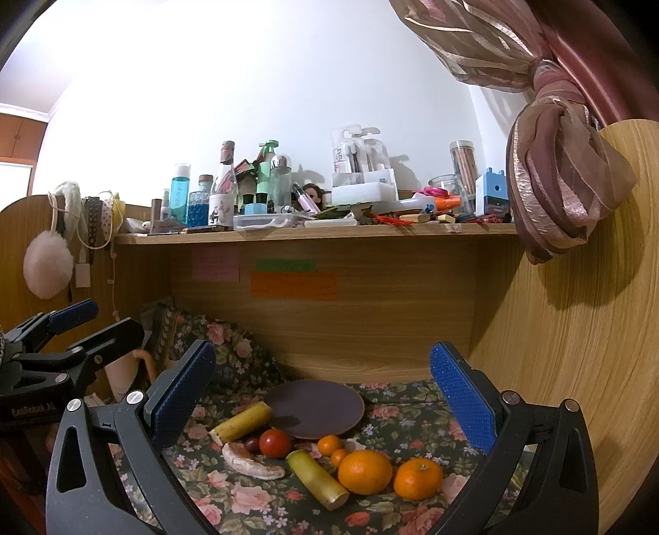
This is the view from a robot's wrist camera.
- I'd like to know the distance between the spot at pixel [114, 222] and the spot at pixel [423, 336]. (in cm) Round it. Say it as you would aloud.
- Seventy centimetres
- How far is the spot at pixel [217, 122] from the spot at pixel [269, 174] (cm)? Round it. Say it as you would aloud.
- Thirty-one centimetres
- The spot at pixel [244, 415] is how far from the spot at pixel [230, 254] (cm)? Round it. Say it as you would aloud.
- Thirty-eight centimetres
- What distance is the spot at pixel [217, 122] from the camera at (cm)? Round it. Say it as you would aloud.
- Fifty-eight centimetres
